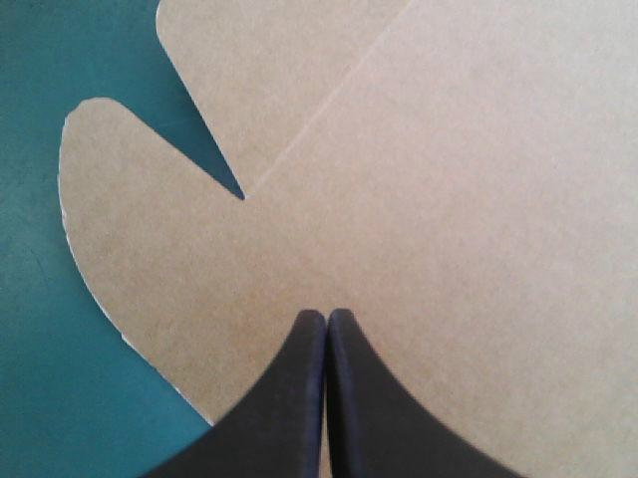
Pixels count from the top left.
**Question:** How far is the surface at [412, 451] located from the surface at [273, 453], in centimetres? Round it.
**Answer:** around 2 centimeters

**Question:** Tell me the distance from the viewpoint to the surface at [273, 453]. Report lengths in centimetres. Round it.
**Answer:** around 6 centimeters

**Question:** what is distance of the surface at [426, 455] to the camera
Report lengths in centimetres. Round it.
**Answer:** around 6 centimeters

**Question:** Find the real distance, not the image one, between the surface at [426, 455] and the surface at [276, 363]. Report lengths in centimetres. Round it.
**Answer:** around 4 centimeters

